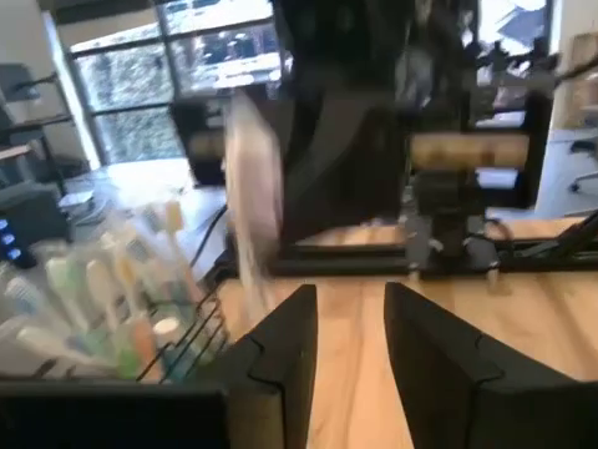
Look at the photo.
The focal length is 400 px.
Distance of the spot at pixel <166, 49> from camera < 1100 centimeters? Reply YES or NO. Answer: YES.
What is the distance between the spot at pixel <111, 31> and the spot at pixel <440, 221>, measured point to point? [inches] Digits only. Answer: 205.7
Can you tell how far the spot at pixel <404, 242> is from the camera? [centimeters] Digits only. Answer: 66.1
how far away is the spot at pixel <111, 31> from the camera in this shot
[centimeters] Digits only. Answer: 469.4
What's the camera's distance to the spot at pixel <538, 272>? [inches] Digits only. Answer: 21.3
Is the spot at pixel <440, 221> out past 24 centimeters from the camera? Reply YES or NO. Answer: YES.
